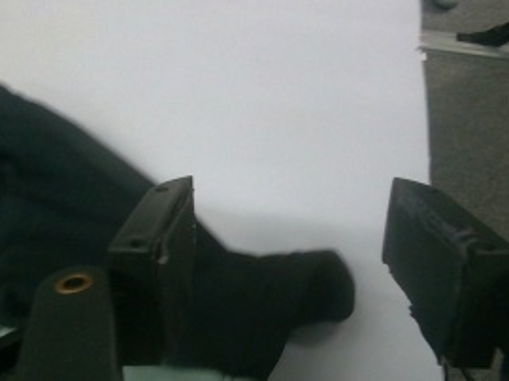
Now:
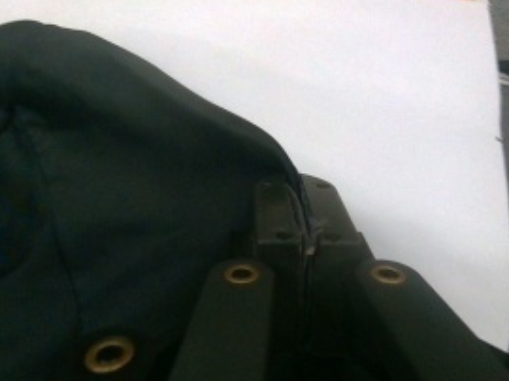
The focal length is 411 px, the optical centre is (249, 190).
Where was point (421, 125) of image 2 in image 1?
[352, 43]
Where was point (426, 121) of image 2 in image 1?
[357, 40]
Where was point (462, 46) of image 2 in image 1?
out of view
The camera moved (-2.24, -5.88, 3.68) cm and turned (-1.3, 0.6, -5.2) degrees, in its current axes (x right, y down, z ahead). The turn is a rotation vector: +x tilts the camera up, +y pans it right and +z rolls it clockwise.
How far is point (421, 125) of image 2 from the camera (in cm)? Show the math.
Match in image 1: (352, 43)
Lens distortion: small
Without the rotation = (352, 43) rotated by (1.3, -0.6, 5.2) degrees = (362, 43)
Shift in y = 43 - 125 = -82 px
Pixels from centre = 43 - 190 = -147 px
Depth = (focal length · move down - pixels from centre · move ahead) / shift = (411 · (-5.88) - (-147) · 3.68) / (-82) = (-2416.68 - (-540.96)) / (-82) = -1875.72 / (-82) = 22.9 cm
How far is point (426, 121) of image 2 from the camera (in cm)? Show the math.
Match in image 1: (357, 40)
Lens distortion: small
Without the rotation = (357, 40) rotated by (1.3, -0.6, 5.2) degrees = (367, 40)
Shift in y = 40 - 121 = -81 px
Pixels from centre = 40 - 190 = -150 px
Depth = (focal length · move down - pixels from centre · move ahead) / shift = (411 · (-5.88) - (-150) · 3.68) / (-81) = (-2416.68 - (-552)) / (-81) = -1864.68 / (-81) = 23.0 cm
